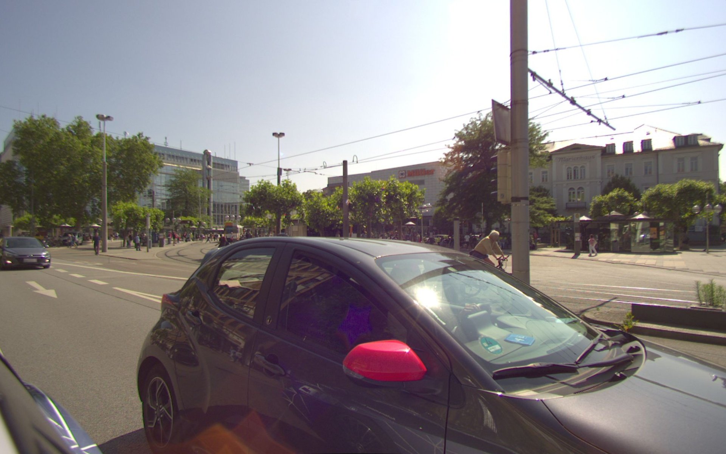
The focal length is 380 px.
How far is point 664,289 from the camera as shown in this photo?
10.5 m

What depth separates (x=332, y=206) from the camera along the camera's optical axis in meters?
26.4

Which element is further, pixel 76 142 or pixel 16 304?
pixel 76 142

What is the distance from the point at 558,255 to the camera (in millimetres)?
28417

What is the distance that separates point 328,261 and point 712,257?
23807 mm

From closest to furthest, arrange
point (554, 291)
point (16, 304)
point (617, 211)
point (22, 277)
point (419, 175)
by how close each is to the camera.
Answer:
point (16, 304), point (554, 291), point (22, 277), point (617, 211), point (419, 175)

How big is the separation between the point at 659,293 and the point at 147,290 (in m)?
13.5

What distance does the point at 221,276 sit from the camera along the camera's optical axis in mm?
13979

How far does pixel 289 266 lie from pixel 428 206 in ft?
42.2

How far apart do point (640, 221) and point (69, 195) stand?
63.7 m

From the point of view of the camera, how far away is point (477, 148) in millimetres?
42862

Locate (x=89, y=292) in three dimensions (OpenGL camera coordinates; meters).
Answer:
(-7.02, -1.69, -9.87)

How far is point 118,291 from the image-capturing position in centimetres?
998

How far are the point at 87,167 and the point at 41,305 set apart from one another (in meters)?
50.9

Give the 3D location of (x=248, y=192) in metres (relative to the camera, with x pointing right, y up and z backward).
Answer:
(-8.49, 2.56, -29.37)

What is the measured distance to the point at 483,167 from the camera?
146ft

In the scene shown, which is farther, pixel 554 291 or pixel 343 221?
pixel 343 221

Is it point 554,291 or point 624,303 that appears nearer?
point 624,303

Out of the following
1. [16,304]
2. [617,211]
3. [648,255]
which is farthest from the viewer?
[617,211]

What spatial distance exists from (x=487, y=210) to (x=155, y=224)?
1529 inches

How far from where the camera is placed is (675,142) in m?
56.1

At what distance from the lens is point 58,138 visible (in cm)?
4864

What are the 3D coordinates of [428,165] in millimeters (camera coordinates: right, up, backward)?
(14716, 12011, -77529)
